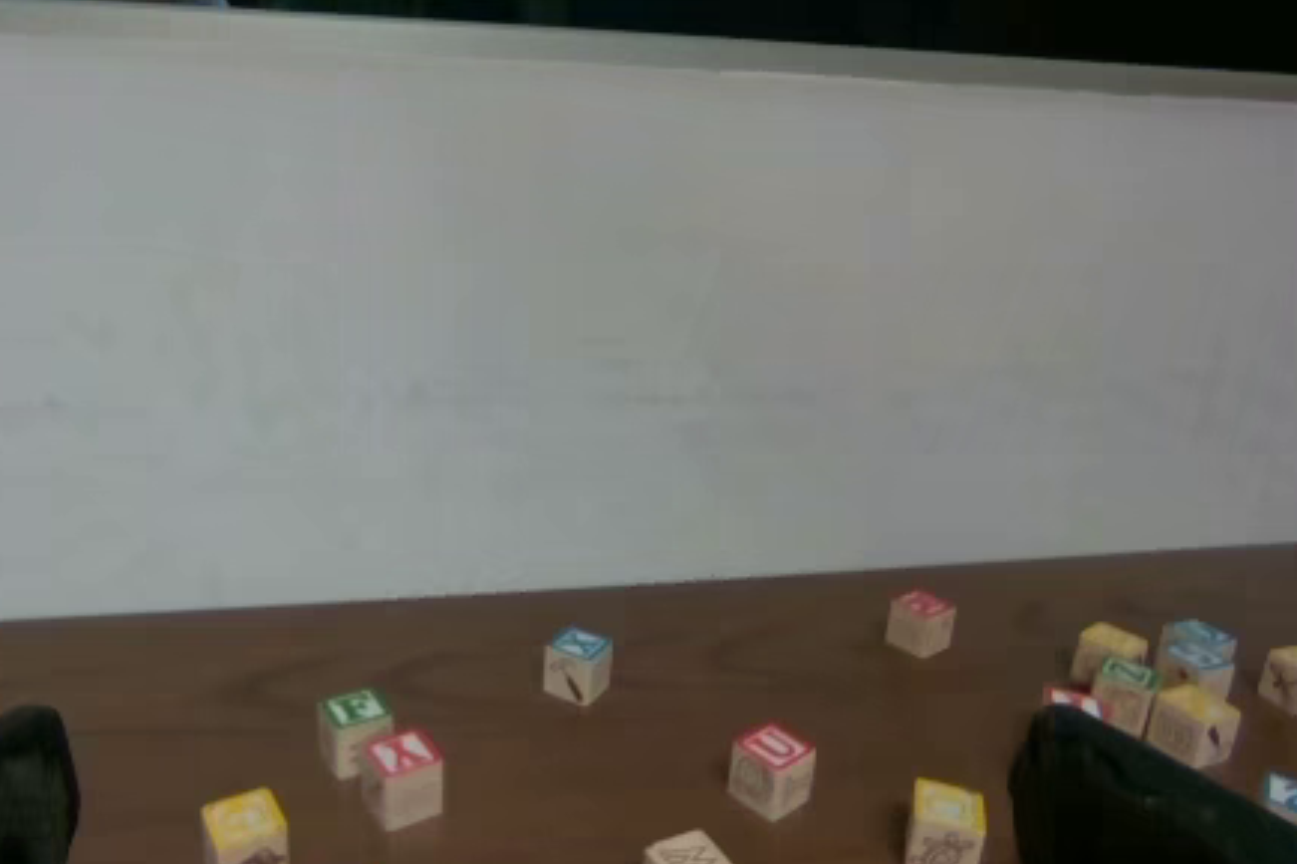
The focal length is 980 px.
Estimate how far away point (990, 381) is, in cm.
72.3
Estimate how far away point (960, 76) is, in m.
0.655
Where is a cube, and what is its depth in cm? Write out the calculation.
Location: (246, 826)
Edges: (206, 857), (284, 835)
Size in pixels = √((284 - 206)² + (857 - 835)²) = 81 px
Physical size ≈ 3.2 cm
Depth = focal length · physical size / size in pixels = 980 · 3.2 / 81 = 38.7 cm
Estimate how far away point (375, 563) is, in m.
0.663
